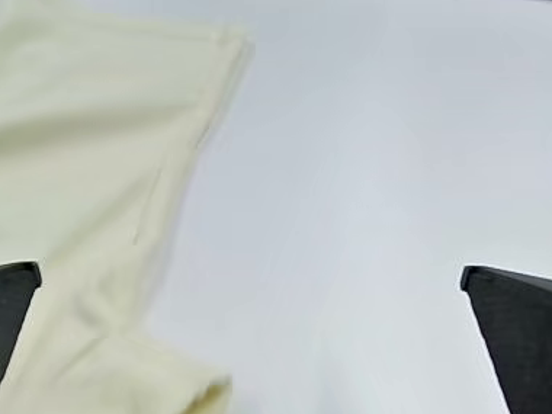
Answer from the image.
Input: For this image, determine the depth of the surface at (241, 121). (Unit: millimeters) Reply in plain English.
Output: Measured from the camera, the surface at (241, 121) is 238 mm away.
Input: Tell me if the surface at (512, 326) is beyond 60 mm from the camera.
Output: yes
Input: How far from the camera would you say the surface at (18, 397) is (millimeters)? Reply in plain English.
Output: The distance between the camera and the surface at (18, 397) comes out to 108 mm.
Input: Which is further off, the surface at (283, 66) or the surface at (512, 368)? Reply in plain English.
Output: Out of the surface at (283, 66) and the surface at (512, 368), the one further from the camera is the surface at (283, 66).
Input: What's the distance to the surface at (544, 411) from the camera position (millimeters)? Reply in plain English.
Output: Seen from the camera, the surface at (544, 411) lies at a depth of 73 mm.
